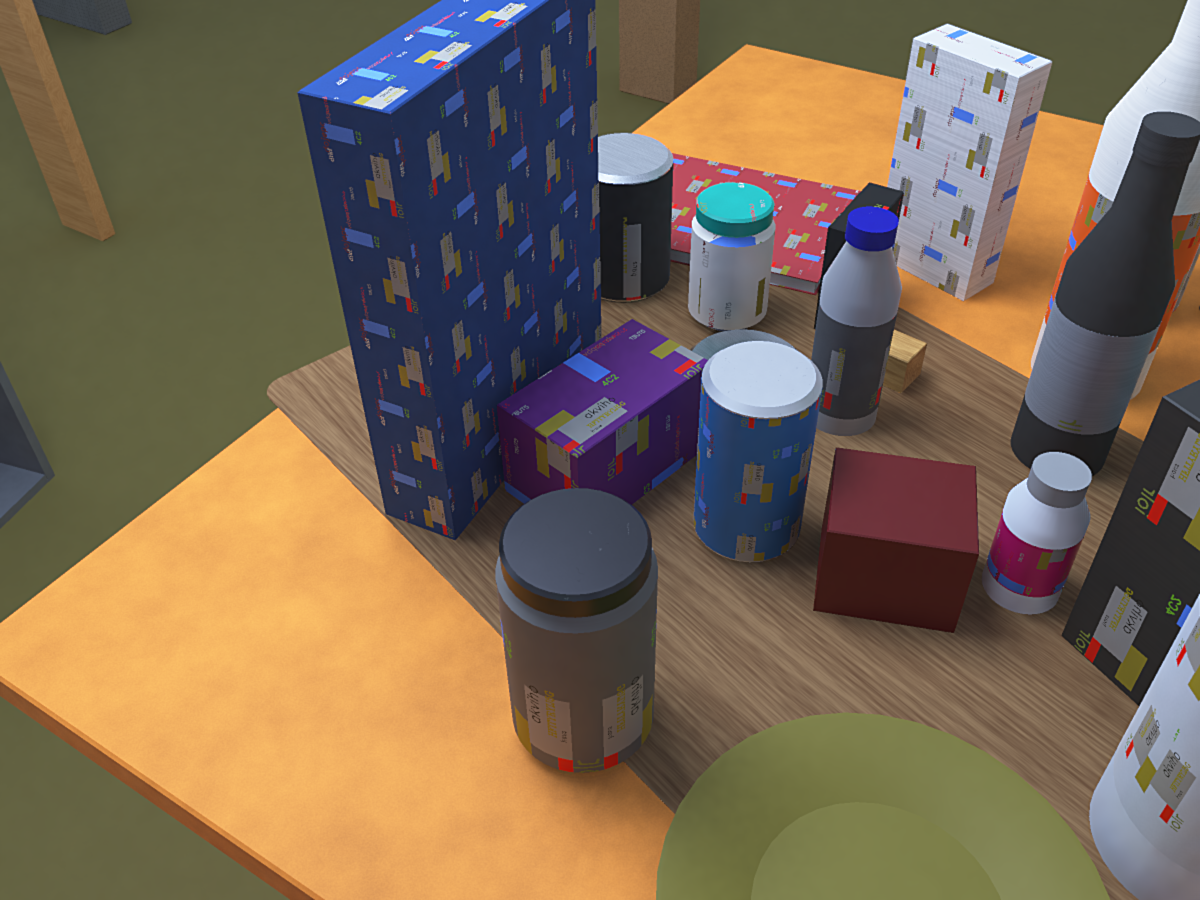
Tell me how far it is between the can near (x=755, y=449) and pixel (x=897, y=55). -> 238.6 cm.
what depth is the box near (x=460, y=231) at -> 58.1 cm.
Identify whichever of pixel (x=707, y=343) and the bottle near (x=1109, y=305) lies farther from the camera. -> Pixel (x=707, y=343).
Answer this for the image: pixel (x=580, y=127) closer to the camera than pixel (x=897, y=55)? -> Yes.
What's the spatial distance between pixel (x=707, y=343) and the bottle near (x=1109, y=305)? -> 25.8 cm.
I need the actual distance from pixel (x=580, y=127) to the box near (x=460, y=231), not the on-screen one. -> 13.6 cm.
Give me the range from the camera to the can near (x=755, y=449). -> 60.3 cm.
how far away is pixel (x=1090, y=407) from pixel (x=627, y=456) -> 28.3 cm.
